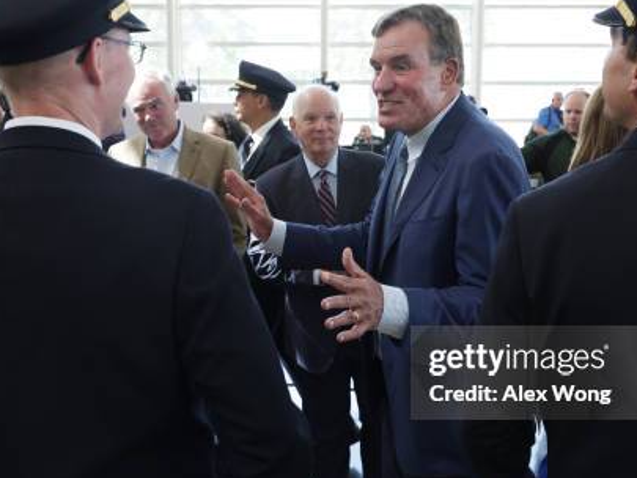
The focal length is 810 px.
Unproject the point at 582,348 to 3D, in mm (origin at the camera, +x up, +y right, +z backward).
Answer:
(-166, 401, -1230)

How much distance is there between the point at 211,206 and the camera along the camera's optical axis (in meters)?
1.20

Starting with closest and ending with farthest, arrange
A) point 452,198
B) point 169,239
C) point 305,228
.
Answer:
point 169,239 → point 452,198 → point 305,228

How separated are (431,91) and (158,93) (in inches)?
77.7

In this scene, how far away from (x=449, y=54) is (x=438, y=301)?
762 mm

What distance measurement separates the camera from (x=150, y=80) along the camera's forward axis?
3.83m

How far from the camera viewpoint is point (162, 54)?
13.9m

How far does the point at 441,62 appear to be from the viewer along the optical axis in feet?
7.31

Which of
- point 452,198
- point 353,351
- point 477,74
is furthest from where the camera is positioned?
point 477,74

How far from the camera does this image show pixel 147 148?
3938 millimetres

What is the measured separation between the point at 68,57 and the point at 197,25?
13.1m

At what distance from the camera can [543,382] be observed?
4.39 feet

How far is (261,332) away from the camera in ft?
4.02

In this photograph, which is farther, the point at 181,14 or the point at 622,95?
the point at 181,14

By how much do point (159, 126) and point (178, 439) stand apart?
2.79m

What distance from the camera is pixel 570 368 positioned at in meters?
1.26

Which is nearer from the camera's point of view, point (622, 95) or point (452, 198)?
point (622, 95)

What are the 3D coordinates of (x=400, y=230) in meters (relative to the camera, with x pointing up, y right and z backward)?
(0.02, 0.21, -2.07)

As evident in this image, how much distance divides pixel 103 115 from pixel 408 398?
1.12 meters

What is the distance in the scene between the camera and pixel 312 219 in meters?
3.46

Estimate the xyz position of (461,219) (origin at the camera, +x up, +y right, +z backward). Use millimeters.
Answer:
(47, 341, -1940)

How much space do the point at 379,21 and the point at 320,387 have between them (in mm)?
1664

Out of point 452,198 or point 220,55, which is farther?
point 220,55
